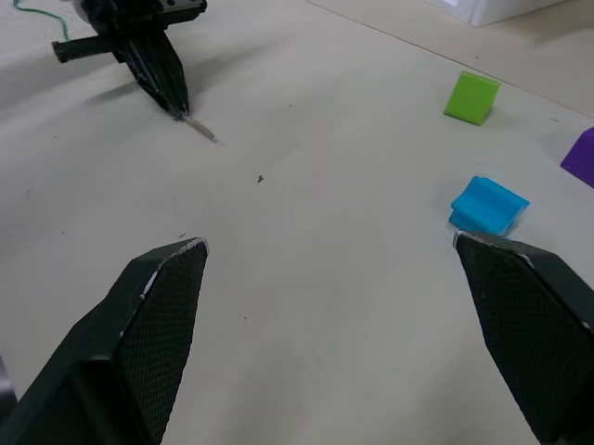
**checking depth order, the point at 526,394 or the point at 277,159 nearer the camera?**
the point at 526,394

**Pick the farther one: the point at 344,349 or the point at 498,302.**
the point at 344,349

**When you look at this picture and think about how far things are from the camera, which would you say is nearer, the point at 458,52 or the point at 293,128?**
the point at 293,128

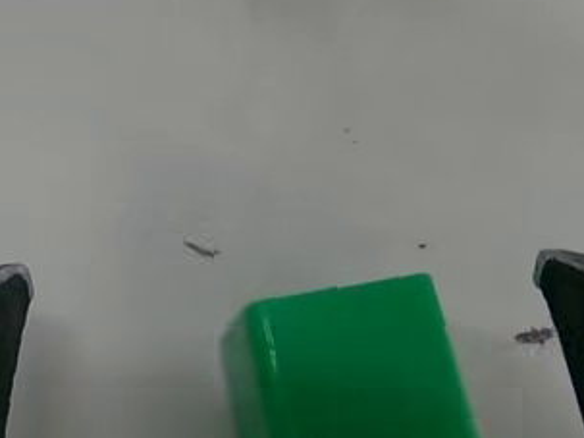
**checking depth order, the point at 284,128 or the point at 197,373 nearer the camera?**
the point at 197,373

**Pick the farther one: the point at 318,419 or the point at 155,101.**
the point at 155,101

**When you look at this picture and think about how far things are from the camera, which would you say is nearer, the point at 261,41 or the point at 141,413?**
the point at 141,413

